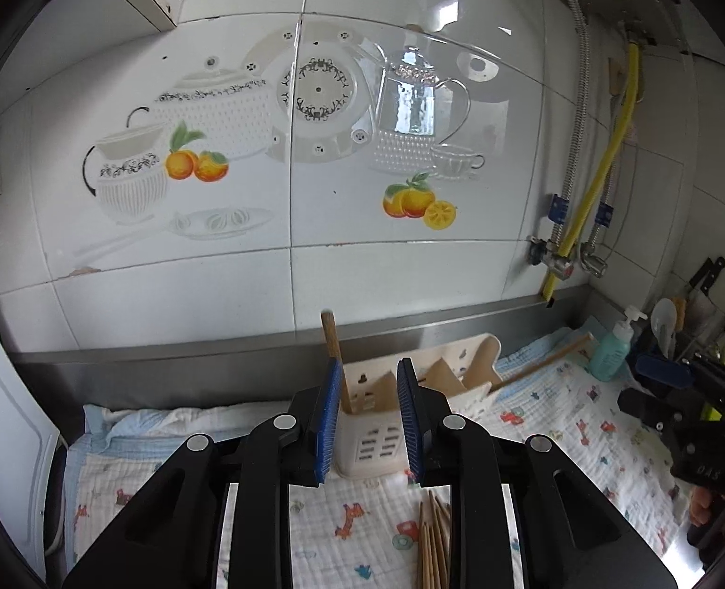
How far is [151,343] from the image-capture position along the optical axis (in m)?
0.29

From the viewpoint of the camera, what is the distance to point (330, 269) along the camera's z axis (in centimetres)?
32.6

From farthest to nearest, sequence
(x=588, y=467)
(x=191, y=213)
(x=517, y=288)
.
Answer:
(x=517, y=288)
(x=588, y=467)
(x=191, y=213)

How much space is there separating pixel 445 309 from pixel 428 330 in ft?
0.16

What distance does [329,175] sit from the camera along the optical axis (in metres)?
0.27

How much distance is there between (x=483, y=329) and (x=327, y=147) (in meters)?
0.35

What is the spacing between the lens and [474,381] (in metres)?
0.33

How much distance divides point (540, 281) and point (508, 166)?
0.807ft

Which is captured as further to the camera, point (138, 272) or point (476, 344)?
point (476, 344)

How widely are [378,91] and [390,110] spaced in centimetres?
2.4

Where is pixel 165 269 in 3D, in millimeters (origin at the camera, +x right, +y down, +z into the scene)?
(-211, -27, 259)

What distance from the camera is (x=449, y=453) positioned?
0.07 m

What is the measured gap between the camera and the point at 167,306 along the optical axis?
279 millimetres

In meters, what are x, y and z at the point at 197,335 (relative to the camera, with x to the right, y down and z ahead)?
(-0.200, 0.049, 0.310)

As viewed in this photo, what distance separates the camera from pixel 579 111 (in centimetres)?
25.7

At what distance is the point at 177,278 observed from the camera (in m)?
0.27

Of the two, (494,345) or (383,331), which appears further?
(383,331)

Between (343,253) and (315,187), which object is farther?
(343,253)

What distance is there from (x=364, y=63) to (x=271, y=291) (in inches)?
10.38

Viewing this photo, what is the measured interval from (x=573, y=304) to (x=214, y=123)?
70.3 centimetres

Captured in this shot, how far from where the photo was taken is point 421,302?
0.40 meters

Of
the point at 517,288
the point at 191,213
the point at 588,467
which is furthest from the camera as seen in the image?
the point at 517,288

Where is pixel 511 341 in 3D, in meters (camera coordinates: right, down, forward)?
(0.271, 0.086, 0.477)
